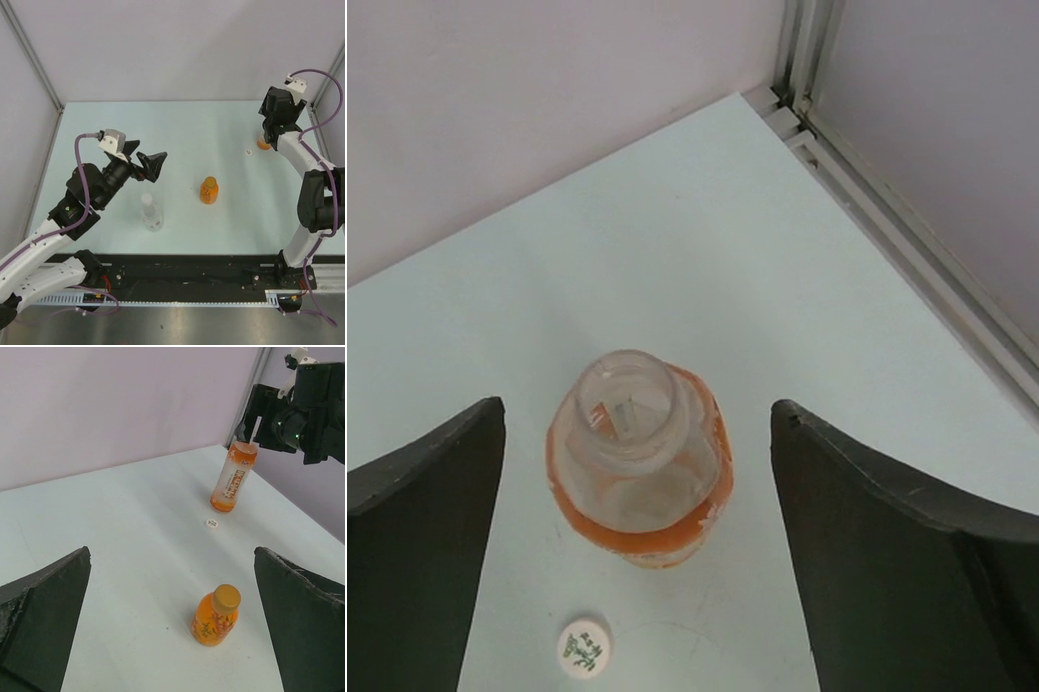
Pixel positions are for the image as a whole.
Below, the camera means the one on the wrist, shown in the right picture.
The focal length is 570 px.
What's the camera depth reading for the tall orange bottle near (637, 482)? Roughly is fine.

approximately 16 cm

